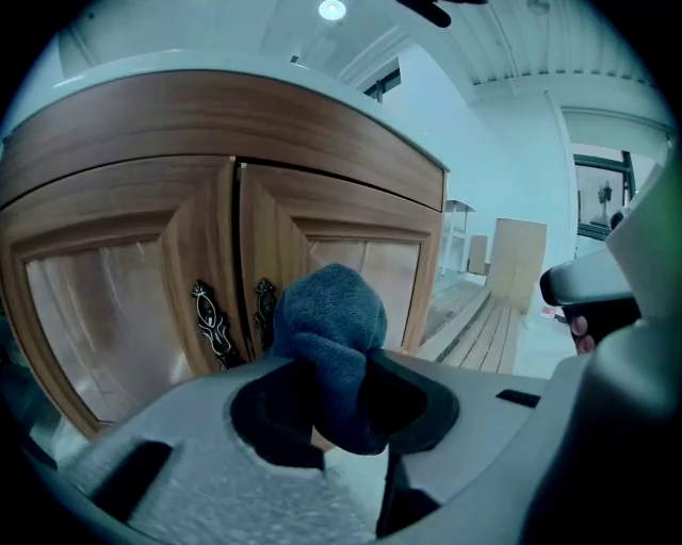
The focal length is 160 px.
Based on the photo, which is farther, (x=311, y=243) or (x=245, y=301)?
(x=311, y=243)

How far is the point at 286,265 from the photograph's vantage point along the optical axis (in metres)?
0.116

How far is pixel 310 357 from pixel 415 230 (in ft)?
0.620

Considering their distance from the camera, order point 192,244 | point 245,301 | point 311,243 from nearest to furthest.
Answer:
point 192,244 → point 245,301 → point 311,243

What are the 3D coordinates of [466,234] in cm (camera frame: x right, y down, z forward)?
(154.8, -43.6, 166.6)

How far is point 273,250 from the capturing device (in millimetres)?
108

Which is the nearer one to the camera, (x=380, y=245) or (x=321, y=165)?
(x=321, y=165)

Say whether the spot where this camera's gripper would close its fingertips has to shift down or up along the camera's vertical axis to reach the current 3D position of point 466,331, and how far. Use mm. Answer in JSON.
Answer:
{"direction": "down", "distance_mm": 336}

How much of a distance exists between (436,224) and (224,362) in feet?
0.994

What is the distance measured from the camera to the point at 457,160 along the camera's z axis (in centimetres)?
168.0

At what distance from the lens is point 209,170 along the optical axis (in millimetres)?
73

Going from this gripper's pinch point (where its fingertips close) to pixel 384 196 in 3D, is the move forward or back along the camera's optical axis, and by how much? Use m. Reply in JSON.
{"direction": "forward", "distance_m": 0.043}

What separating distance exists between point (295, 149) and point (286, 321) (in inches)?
4.63

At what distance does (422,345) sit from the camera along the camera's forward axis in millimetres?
613

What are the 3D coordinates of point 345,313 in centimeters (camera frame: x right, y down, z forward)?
(0.3, 2.3, 8.2)

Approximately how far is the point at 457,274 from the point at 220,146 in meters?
2.153

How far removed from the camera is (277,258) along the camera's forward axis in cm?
11.1

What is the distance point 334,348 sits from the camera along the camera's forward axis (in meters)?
0.074

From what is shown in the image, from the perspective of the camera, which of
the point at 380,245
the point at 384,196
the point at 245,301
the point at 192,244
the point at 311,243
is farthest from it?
the point at 380,245

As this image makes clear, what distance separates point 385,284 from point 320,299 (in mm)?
129

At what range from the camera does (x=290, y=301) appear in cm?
8.9

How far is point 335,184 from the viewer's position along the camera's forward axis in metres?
0.122

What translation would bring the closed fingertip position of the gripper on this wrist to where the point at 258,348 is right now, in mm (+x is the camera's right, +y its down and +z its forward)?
(-74, 10, 4)

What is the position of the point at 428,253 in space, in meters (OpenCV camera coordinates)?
(0.135, -0.025, 0.227)

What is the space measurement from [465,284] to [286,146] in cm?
202.9

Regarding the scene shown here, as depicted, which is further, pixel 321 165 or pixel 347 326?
pixel 321 165

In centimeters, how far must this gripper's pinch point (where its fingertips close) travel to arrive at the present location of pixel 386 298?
10.8
